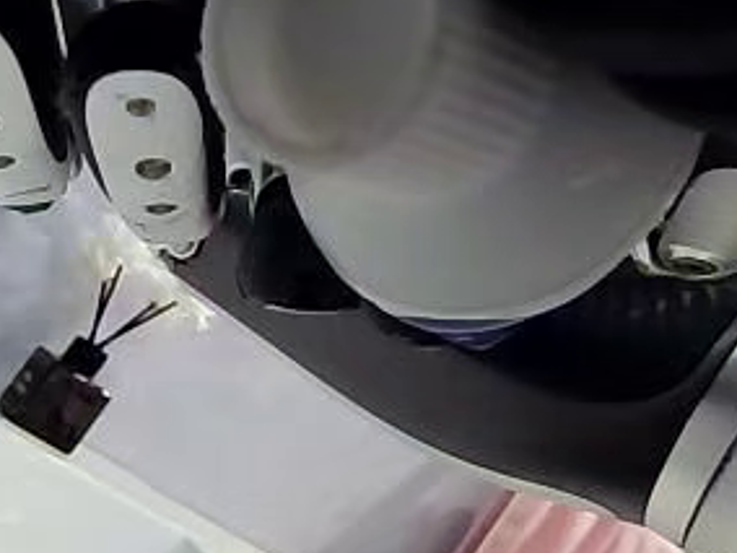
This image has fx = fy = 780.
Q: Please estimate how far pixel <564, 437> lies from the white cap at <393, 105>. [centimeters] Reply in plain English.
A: 8.1 centimetres or so.
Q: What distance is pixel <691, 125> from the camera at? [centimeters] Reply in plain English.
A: The camera is 6.6 centimetres from pixel <691, 125>.
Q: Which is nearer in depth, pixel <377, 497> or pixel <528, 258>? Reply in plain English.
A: Pixel <528, 258>, I think.
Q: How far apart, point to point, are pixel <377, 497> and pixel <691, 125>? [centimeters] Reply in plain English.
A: My estimate is 63.5 centimetres.
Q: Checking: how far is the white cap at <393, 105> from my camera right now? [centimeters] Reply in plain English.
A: The depth is 6.1 centimetres.
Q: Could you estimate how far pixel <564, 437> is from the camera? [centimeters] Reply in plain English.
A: Approximately 12.7 centimetres.
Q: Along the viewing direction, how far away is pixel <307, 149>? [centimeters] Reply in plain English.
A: Pixel <307, 149> sits about 6.7 centimetres away.
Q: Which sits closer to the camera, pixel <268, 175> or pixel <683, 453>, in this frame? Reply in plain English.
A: That's pixel <683, 453>.
